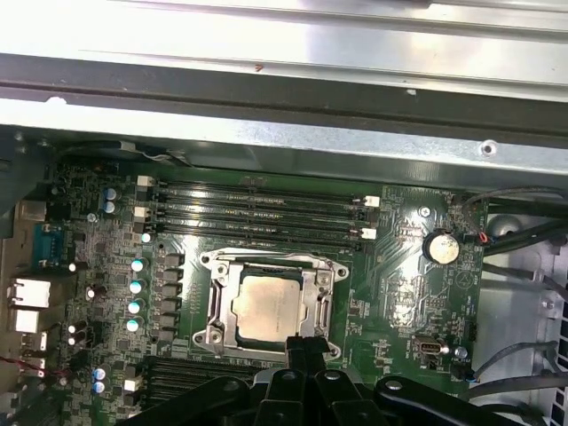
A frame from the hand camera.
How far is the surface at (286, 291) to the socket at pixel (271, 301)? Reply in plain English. Best guess: 0.5in.
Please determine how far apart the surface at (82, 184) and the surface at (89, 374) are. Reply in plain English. It comes to 5.4in.
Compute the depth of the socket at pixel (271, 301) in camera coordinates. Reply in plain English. The depth is 9.4in.
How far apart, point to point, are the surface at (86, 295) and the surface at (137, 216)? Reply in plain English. About 2.8in, straight-line.
